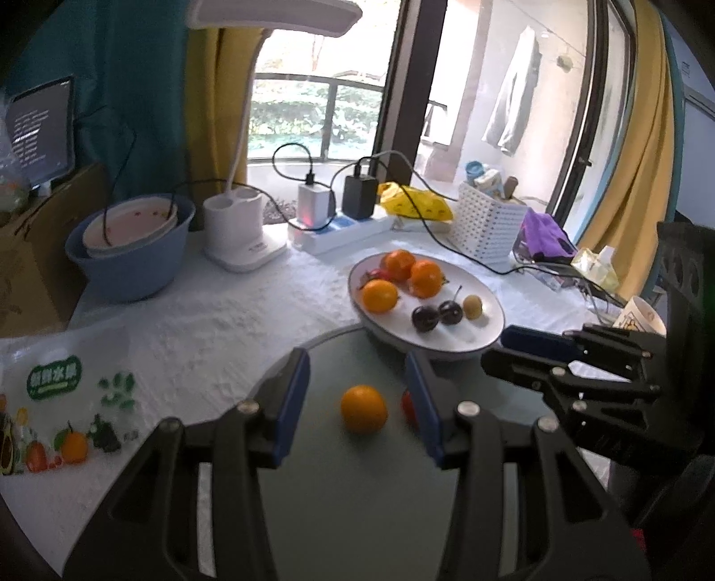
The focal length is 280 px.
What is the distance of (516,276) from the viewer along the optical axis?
0.412m

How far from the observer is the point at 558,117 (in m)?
0.913

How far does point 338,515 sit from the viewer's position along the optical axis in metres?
0.129

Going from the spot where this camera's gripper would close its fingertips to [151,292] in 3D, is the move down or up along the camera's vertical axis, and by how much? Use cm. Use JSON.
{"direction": "up", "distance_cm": 3.1}

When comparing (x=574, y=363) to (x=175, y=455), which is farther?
(x=574, y=363)

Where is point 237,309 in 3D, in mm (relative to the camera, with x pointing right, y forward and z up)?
(-120, 264, -21)

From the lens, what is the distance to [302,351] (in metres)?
0.115

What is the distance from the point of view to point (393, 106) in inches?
17.01

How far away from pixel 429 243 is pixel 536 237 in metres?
0.241

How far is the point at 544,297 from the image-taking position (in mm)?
371

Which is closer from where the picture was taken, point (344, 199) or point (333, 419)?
point (333, 419)

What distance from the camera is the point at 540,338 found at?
14.5 centimetres

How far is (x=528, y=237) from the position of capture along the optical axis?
18.09 inches

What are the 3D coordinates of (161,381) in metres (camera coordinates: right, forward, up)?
(-0.161, 0.177, -0.076)

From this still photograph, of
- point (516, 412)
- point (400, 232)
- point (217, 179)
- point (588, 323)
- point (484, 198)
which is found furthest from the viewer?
point (400, 232)

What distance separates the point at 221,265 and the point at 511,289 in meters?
0.413

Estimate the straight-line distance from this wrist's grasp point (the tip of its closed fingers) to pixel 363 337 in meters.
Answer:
0.133

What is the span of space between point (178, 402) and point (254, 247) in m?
0.226

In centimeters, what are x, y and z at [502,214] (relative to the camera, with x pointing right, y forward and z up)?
(22.7, 37.1, 11.5)

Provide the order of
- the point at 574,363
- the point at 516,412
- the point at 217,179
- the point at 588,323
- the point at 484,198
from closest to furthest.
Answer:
the point at 588,323 → the point at 516,412 → the point at 574,363 → the point at 217,179 → the point at 484,198

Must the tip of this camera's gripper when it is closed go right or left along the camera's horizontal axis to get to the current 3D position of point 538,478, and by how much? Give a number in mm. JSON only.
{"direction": "right", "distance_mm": 49}

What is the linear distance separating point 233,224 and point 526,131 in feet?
5.307

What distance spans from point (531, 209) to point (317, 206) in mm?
465

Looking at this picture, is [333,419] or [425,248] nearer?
[333,419]

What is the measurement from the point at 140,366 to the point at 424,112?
0.581 meters

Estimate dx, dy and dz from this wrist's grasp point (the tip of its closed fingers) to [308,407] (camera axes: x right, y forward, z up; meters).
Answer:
(-0.035, 0.063, -0.055)

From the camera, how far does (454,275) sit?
1.126 feet
